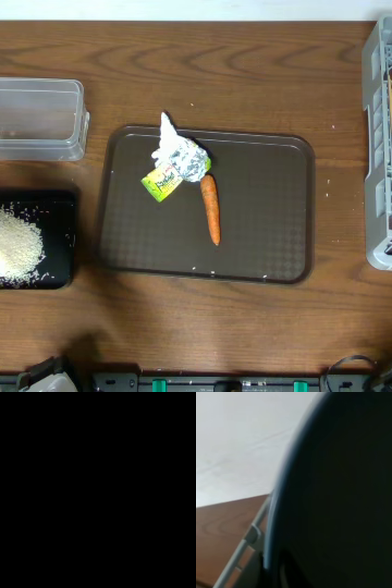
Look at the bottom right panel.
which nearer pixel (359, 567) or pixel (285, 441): Pixel (359, 567)
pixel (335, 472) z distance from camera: 10.4 cm
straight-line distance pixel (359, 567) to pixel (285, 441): 38.7 cm
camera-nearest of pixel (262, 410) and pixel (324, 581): Pixel (324, 581)
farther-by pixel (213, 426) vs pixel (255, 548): 13.9 cm
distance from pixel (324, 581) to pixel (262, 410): 39.4 cm
